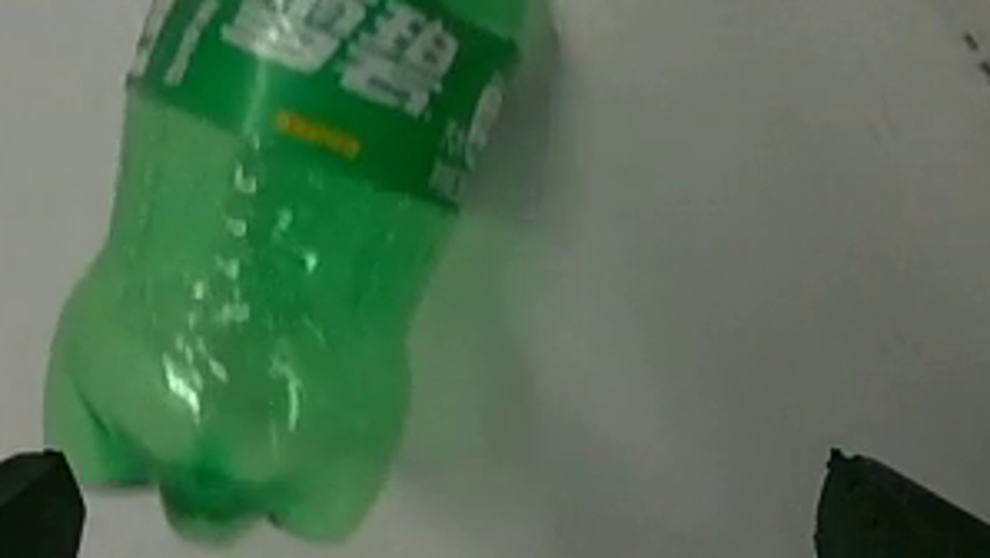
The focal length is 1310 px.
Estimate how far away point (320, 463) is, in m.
0.214
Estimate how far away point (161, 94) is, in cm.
20.4
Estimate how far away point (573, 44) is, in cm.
24.2
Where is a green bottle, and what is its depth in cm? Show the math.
Pixel: (343, 1)
Endpoints: (155, 4), (496, 114)
Apparent size = sqrt((496 - 155)^2 + (114 - 4)^2) = 358 px
Real size ≈ 5.7 cm
Depth = focal length * real size / apparent size = 1310 * 5.7 / 358 = 20.9 cm
